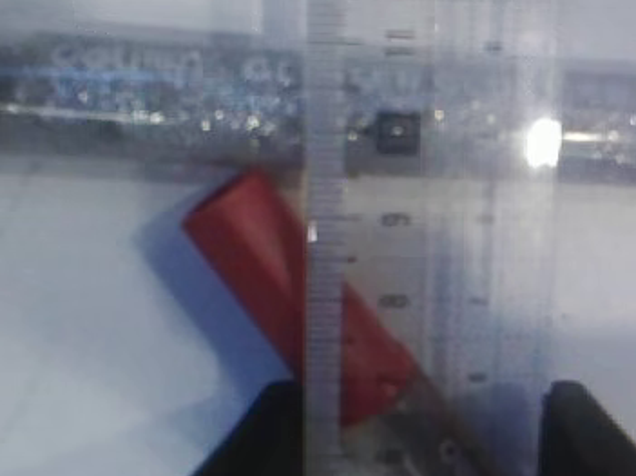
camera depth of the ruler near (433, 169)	11.1 cm
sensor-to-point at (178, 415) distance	12.4 cm
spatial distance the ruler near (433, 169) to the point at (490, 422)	3.6 cm
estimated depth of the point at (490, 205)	11.4 cm
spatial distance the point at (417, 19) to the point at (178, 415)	6.1 cm
